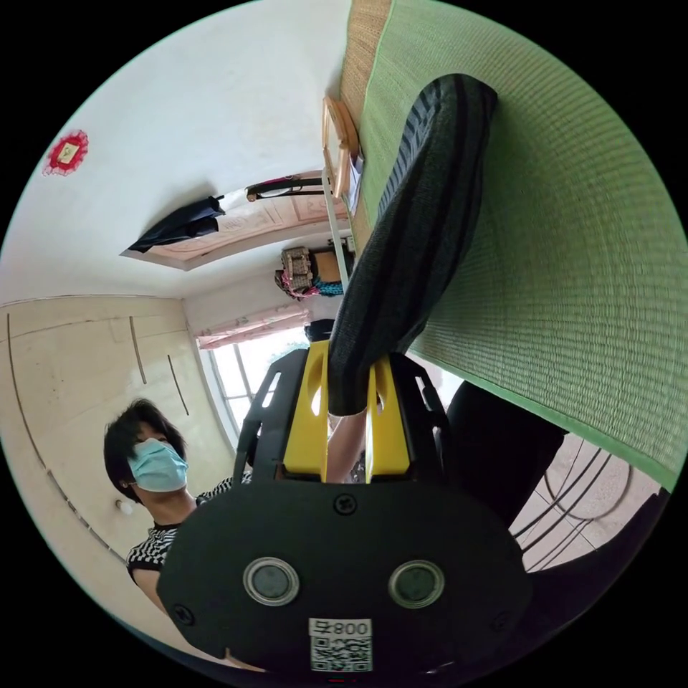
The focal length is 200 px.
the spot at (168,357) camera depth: 2.76 metres
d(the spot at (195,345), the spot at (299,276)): 2.81 metres
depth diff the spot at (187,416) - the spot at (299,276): 0.51 metres
